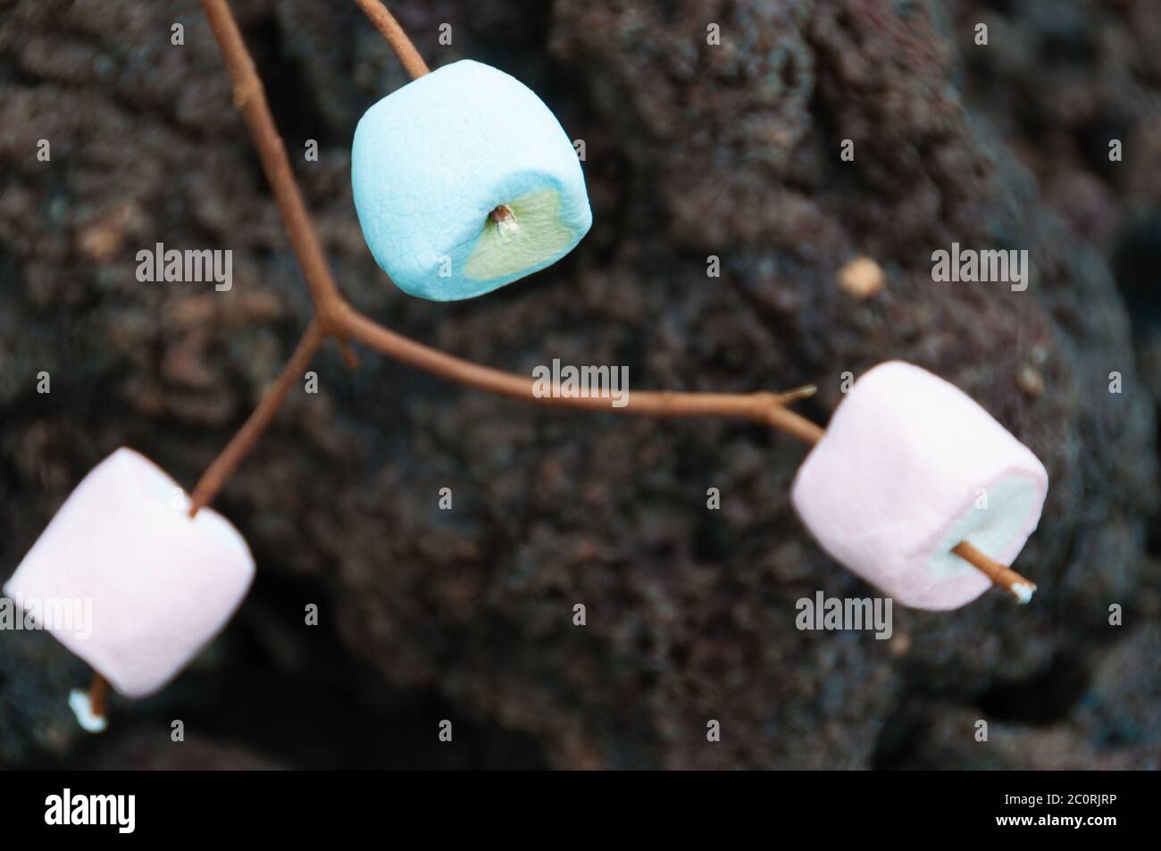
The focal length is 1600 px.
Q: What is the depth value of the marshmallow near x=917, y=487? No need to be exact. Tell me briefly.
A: The marshmallow near x=917, y=487 has a depth from the camera of 18 cm.
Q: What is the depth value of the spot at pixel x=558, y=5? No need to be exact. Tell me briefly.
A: The spot at pixel x=558, y=5 has a depth from the camera of 22 cm.
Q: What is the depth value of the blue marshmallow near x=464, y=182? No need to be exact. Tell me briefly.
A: The blue marshmallow near x=464, y=182 has a depth from the camera of 17 cm.
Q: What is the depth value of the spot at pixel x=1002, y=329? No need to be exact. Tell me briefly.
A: The spot at pixel x=1002, y=329 has a depth from the camera of 22 cm.
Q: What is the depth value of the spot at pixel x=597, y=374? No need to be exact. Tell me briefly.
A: The spot at pixel x=597, y=374 has a depth from the camera of 22 cm.
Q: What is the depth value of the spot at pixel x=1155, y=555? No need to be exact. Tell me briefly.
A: The spot at pixel x=1155, y=555 has a depth from the camera of 26 cm.
